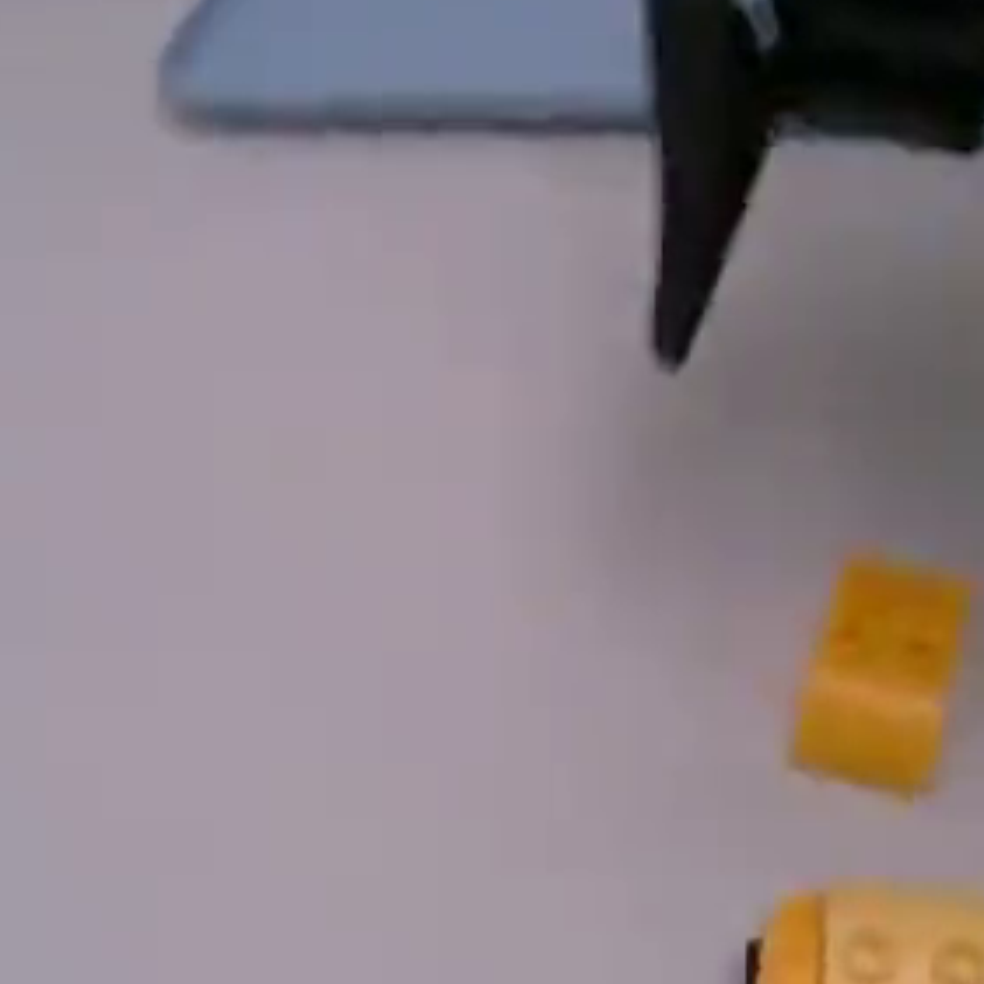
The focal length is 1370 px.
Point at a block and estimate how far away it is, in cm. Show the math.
Pixel: (880, 670)
Edges: (857, 783), (906, 564)
Span in the image = sqrt((906 - 857)**2 + (783 - 564)**2) = 224 px
Physical span ~ 5.4 cm
Depth = focal length * physical span / span in the image = 1370 * 5.4 / 224 = 33.0 cm
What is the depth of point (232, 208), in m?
0.486
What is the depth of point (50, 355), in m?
0.433
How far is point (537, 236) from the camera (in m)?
0.467
